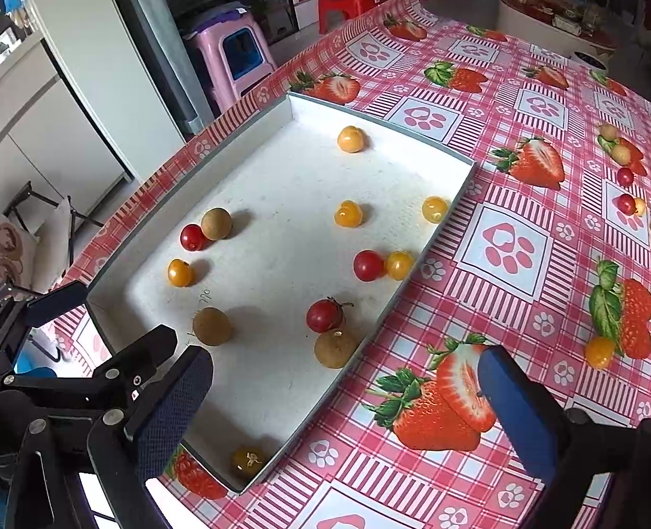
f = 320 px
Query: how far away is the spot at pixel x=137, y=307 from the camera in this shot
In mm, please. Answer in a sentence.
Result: The z-distance from the camera to the spot at pixel x=137, y=307 is 240 millimeters.
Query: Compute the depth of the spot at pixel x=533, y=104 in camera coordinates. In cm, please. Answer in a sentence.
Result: The estimated depth of the spot at pixel x=533, y=104 from the camera is 30.4 centimeters.
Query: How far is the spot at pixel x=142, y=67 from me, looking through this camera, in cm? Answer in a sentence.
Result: In camera coordinates, the spot at pixel x=142, y=67 has a depth of 86.8 centimeters.
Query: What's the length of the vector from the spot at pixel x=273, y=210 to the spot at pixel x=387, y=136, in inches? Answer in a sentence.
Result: The actual distance between the spot at pixel x=273, y=210 and the spot at pixel x=387, y=136 is close to 4.8 inches.
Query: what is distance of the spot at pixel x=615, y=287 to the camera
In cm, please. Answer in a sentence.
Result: The spot at pixel x=615, y=287 has a depth from the camera of 18.5 centimeters.
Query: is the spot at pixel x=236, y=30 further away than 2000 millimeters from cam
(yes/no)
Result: No
